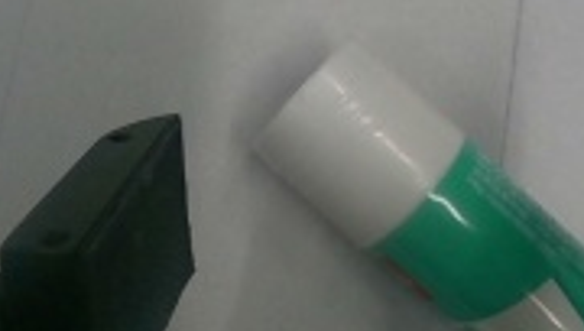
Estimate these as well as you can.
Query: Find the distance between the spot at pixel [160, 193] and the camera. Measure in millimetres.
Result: 86
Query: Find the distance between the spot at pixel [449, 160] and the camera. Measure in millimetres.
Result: 108
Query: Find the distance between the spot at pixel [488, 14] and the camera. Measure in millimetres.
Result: 136
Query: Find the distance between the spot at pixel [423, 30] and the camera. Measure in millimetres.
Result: 135
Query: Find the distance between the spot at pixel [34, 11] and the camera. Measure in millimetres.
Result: 129
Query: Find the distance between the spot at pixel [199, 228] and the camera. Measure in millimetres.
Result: 129
